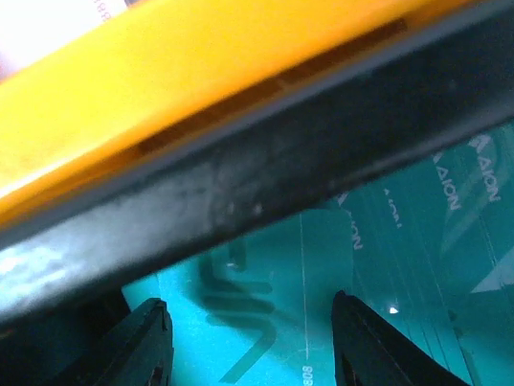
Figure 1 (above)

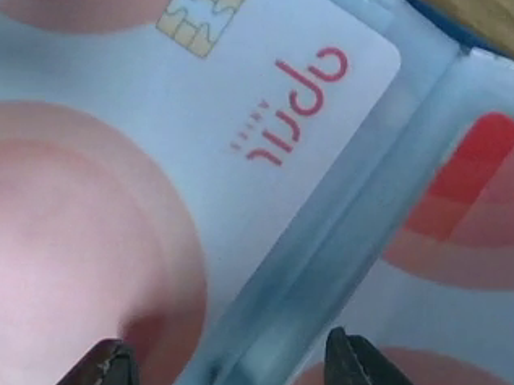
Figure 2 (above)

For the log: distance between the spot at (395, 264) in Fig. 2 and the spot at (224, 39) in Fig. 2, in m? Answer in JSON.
{"answer_m": 0.040}
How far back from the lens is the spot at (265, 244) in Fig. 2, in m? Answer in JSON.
{"answer_m": 0.092}
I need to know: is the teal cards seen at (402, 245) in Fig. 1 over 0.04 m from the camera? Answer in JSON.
{"answer": true}
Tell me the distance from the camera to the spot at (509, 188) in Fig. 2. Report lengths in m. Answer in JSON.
{"answer_m": 0.088}
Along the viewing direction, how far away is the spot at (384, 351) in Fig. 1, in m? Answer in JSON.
{"answer_m": 0.066}
